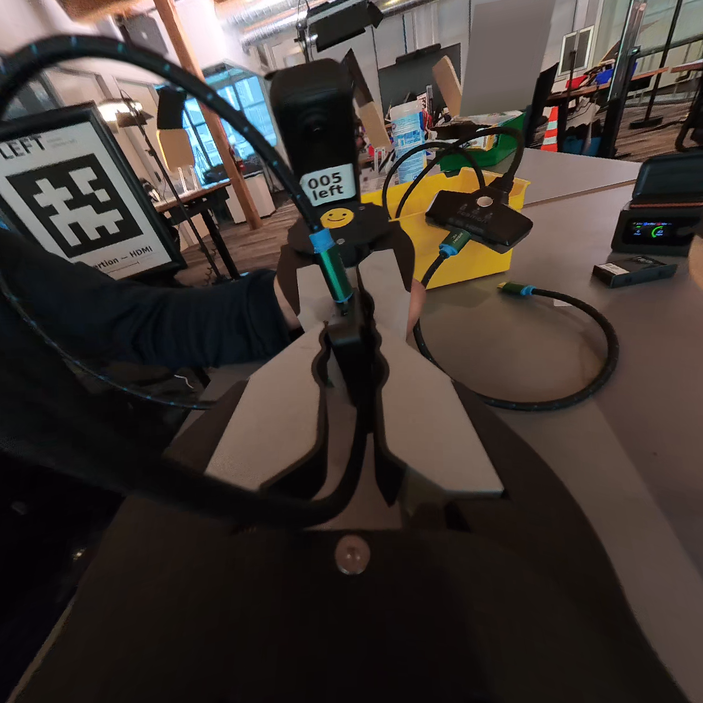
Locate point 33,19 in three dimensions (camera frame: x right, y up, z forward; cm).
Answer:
(-346.5, 361.7, 321.8)

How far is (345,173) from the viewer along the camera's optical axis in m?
0.203

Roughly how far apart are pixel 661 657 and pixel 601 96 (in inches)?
201.38

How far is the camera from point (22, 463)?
0.300m

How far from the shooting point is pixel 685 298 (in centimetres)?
27.0

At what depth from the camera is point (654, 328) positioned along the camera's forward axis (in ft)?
0.825

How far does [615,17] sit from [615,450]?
760.4 cm

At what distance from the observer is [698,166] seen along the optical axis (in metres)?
0.315

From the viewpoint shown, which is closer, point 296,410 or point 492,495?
point 492,495

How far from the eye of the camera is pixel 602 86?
9.905ft

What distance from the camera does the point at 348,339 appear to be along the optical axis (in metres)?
0.119

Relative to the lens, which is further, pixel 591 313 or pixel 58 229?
pixel 58 229

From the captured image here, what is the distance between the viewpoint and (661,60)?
12.918ft

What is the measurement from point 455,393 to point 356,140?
17.4 centimetres

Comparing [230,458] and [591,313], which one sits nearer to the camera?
[230,458]

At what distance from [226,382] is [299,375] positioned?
0.269 metres

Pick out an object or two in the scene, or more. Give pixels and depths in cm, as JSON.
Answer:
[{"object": "framed marker sign", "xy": [76, 205], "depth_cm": 57.7}, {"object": "block", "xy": [348, 361], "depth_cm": 12.4}, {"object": "small black box", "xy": [631, 272], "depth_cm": 30.0}, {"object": "loose green plug", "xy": [513, 289], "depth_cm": 33.3}]

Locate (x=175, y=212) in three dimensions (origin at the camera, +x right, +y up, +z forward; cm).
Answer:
(-116.3, 92.0, 195.4)
